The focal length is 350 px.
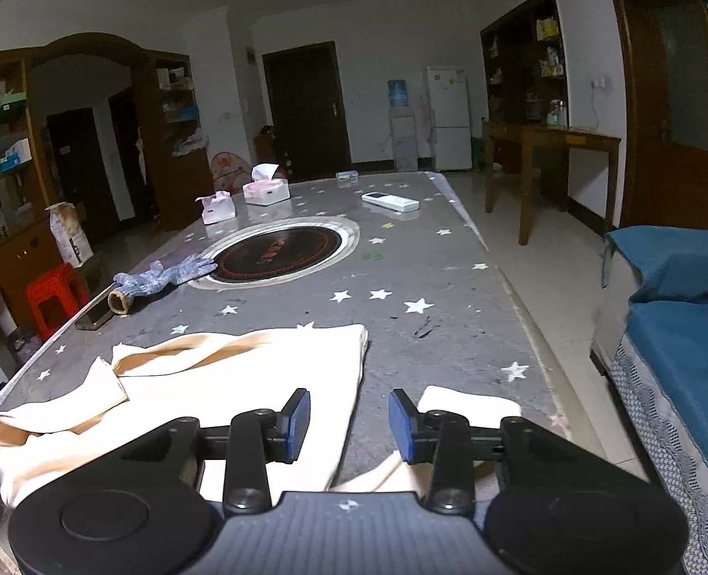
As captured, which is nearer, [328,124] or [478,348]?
[478,348]

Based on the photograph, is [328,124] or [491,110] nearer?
[491,110]

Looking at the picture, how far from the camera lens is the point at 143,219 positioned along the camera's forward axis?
167.95 inches

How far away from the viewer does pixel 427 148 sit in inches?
179.05

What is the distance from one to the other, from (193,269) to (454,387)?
0.47 metres

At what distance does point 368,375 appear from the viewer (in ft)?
0.96

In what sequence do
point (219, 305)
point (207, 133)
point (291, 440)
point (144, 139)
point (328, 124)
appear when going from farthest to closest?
point (328, 124)
point (207, 133)
point (144, 139)
point (219, 305)
point (291, 440)

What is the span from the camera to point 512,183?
11.815ft

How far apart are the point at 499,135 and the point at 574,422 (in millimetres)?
2435

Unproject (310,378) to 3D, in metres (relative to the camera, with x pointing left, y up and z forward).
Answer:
(0.037, -0.076, 0.284)

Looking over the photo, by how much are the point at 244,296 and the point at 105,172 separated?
5.15 m

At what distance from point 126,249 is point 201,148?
1547 millimetres

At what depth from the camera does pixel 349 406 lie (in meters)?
0.25

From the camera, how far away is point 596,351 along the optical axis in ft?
3.49

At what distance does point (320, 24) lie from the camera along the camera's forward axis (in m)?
3.85

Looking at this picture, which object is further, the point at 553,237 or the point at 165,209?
the point at 165,209

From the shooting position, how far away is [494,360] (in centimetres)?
28.7

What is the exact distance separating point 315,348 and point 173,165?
13.018 ft

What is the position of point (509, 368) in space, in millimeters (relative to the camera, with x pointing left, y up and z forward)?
(-135, -68, 274)

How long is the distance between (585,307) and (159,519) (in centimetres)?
180.9

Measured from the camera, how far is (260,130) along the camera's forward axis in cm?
436.6

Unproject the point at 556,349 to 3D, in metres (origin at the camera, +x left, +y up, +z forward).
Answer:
(-0.817, -0.236, 1.219)

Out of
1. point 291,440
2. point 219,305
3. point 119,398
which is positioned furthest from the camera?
point 219,305
